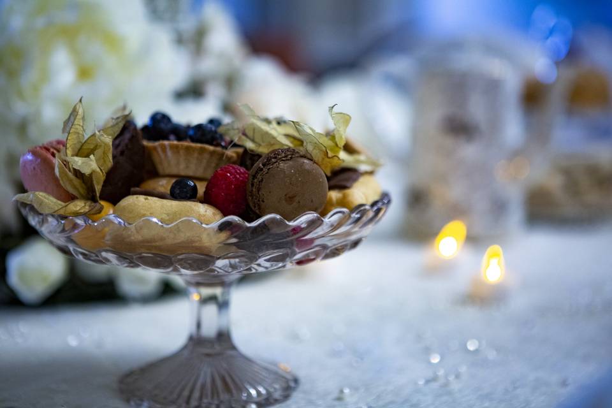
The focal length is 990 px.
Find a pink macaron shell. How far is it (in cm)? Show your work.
Location: (43, 170)
Edge pixels: (35, 147), (60, 201)
Span in pixels = sqrt((60 - 35)^2 + (201 - 147)^2) = 60 px
True span: about 3.4 cm
Distance = focal length * true span / span in pixels = 990 * 3.4 / 60 = 56.1 cm
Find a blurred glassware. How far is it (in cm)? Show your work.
Location: (467, 143)
Edge pixels: (467, 41), (469, 234)
Span in pixels = sqrt((469 - 467)^2 + (234 - 41)^2) = 193 px
True span: about 19.5 cm
Distance = focal length * true span / span in pixels = 990 * 19.5 / 193 = 100.0 cm
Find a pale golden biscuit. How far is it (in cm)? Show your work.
Location: (164, 210)
Edge pixels: (115, 207), (222, 215)
Span in pixels = sqrt((222 - 115)^2 + (215 - 207)^2) = 107 px
True span: about 5.8 cm
Distance = focal length * true span / span in pixels = 990 * 5.8 / 107 = 53.7 cm
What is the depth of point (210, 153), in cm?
56.8
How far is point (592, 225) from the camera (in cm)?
111.5
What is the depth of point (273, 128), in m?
0.585
